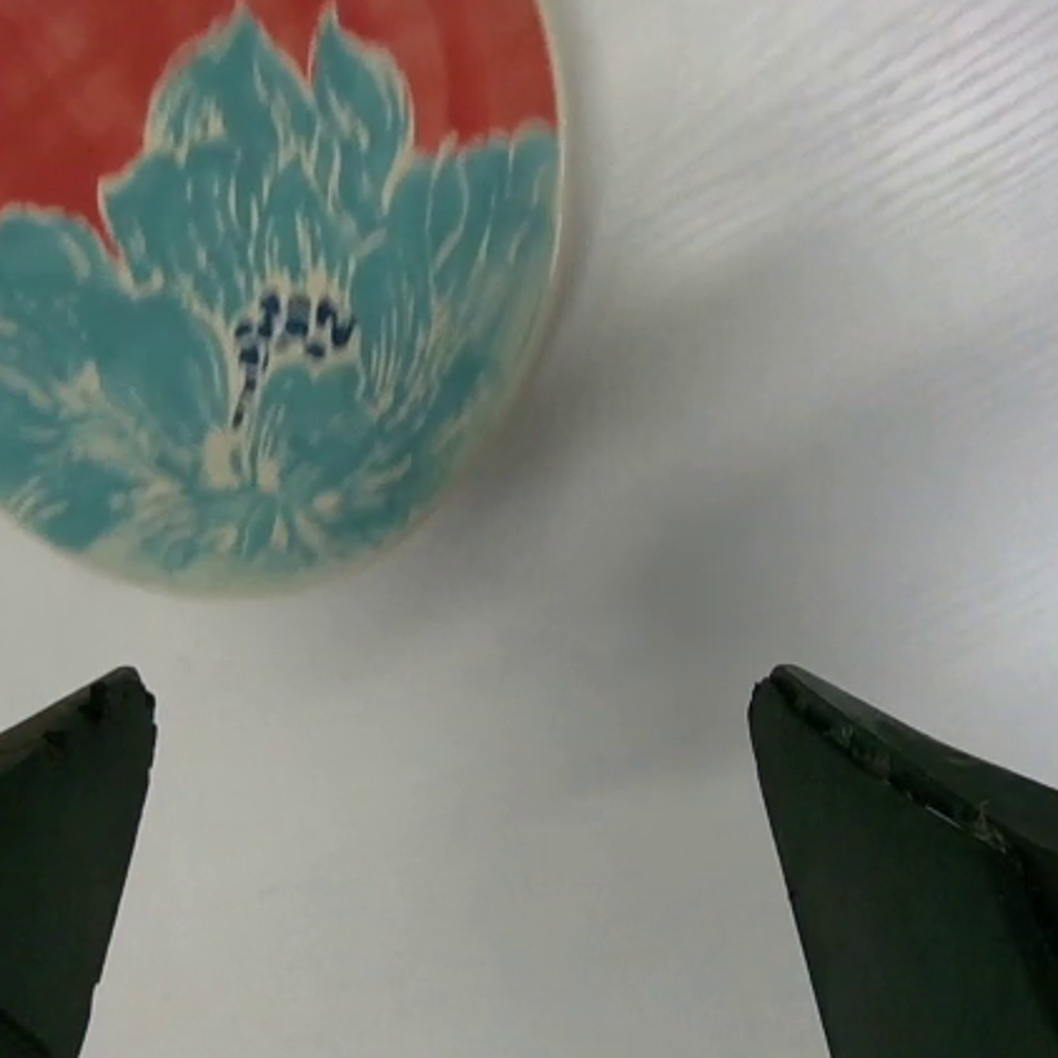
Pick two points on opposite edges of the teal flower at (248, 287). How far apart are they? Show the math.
Physical size ≈ 16.2 cm
Endpoints: (101, 563), (376, 50)
Apparent size = sqrt((376 - 101)^2 + (563 - 50)^2) = 582 px
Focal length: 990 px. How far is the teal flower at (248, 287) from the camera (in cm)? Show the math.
Distance = focal length * physical size / apparent size = 990 * 16.2 / 582 = 27.6 cm
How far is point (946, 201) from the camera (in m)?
0.220
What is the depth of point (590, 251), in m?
0.245
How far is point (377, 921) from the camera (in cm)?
33.2
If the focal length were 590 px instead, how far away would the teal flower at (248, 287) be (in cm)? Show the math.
Distance = focal length * physical size / apparent size = 590 * 16.2 / 582 = 16.4 cm
